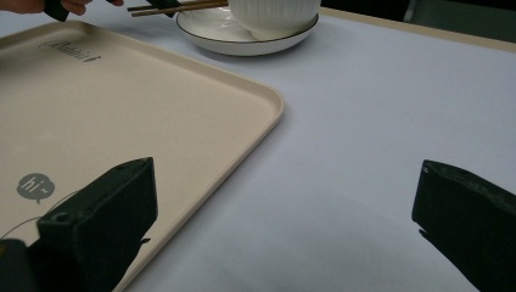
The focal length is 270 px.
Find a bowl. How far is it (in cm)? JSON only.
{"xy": [273, 18], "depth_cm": 28.9}
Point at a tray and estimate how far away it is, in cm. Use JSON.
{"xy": [110, 101], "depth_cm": 25.7}
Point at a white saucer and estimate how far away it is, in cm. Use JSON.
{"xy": [209, 27], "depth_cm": 35.8}
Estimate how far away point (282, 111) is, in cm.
22.8
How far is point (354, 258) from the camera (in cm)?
15.2
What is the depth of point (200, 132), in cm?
22.4
